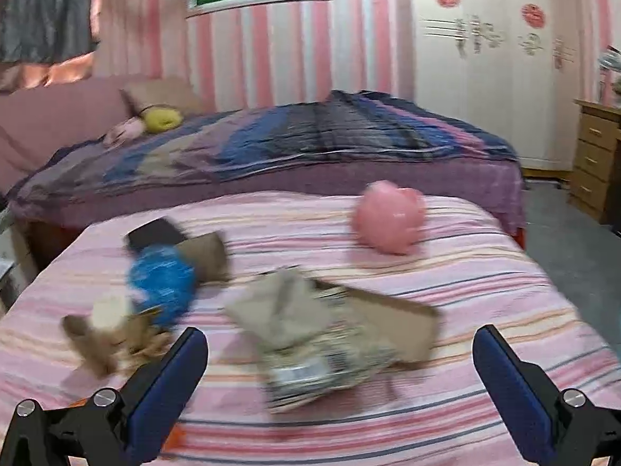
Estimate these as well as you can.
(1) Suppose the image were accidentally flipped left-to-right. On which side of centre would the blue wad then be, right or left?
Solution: right
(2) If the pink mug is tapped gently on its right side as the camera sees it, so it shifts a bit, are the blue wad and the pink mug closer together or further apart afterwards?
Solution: closer together
